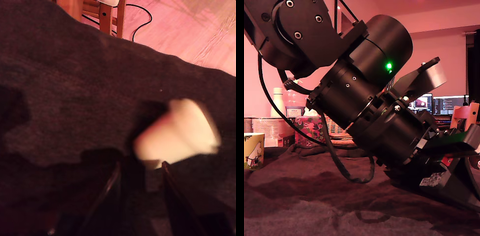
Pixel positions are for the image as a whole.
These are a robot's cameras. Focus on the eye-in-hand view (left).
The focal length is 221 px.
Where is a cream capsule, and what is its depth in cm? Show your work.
Location: (179, 133)
Endpoints: (168, 109), (181, 160)
Apparent size = √((181 - 168)² + (160 - 109)²) = 53 px
True size ≈ 3.9 cm
Depth = focal length · true size / apparent size = 221 · 3.9 / 53 = 16.3 cm
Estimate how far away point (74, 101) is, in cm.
15.3
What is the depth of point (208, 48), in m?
1.292
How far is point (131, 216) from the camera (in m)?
0.132
